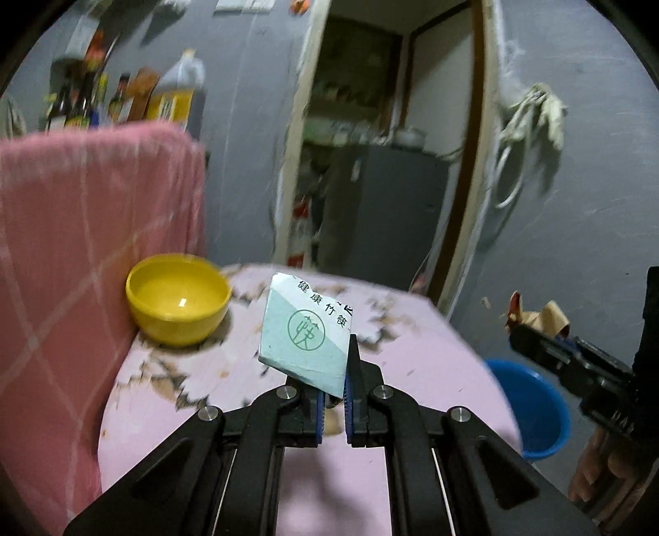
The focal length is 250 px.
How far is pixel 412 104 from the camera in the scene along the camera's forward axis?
145.4 centimetres

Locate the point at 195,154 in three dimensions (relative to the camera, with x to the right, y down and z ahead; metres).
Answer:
(-0.259, -0.236, 0.391)

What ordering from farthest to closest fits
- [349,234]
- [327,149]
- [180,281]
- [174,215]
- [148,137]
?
[327,149], [349,234], [174,215], [180,281], [148,137]

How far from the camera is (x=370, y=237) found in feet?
3.865

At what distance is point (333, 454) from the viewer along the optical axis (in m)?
0.175

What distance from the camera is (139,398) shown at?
0.562ft

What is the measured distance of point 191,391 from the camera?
8.04 inches

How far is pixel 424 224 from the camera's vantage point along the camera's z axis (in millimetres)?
1224

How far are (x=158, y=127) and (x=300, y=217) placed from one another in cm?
133.8

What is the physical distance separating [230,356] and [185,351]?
2.18 inches

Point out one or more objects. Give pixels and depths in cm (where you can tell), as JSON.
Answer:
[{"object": "folded green-and-white chopstick wrapper", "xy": [307, 332], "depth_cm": 8.7}, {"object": "yellow bowl", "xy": [177, 297], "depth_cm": 31.3}, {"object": "pink checked cloth", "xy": [82, 205]}, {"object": "pink tabletop", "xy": [412, 371], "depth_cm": 27.9}, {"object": "doorway", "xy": [391, 123]}]

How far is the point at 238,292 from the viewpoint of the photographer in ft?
1.193

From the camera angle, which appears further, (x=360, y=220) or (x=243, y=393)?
(x=360, y=220)

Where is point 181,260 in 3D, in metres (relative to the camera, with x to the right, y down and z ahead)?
(-0.212, -0.024, 0.313)

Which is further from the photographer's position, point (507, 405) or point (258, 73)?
point (258, 73)

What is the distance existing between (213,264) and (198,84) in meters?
0.494

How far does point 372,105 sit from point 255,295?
1952 millimetres

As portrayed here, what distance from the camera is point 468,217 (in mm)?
867
